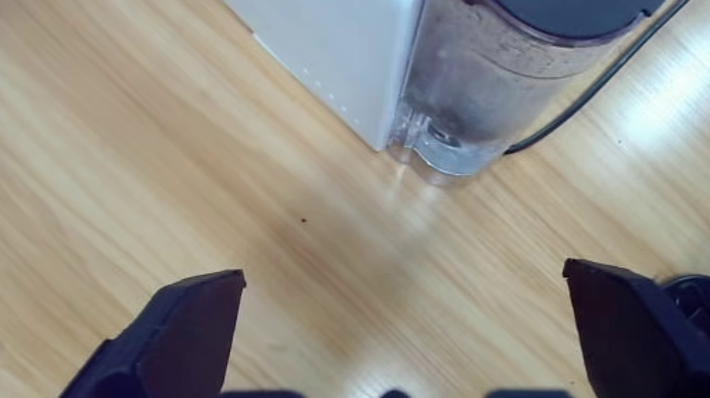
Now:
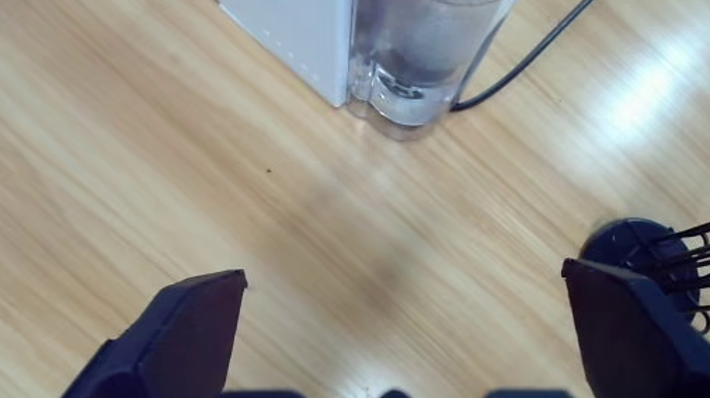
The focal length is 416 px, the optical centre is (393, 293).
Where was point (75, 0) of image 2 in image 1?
[97, 28]
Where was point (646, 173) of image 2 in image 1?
[709, 222]
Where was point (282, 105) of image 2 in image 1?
[318, 147]
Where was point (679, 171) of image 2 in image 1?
out of view
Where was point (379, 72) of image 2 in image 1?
[428, 124]
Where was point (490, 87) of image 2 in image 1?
[544, 127]
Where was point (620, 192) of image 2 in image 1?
[682, 244]
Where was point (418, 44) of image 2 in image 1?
[481, 106]
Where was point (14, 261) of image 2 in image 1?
[35, 316]
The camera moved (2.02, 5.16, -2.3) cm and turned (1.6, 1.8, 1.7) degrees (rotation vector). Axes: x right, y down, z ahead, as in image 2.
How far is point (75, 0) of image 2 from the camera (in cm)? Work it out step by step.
Same point in image 1: (97, 28)
Lens distortion: too large to triangulate
Depth: about 31.2 cm
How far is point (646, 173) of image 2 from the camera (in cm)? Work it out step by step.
Same point in image 1: (709, 222)
Lens distortion: small
Without the rotation = (709, 222) rotated by (-1.6, -1.8, -1.7) degrees = (685, 226)
Shift in y = 226 - 173 = 53 px
Pixels from centre = 226 - 293 = -67 px
Depth = (focal length * move down - pixels from centre * move ahead) / shift = (416 * 5.16 - (-67) * (-2.3)) / 53 = (2146.56 - 154.1) / 53 = 1992.46 / 53 = 37.6 cm
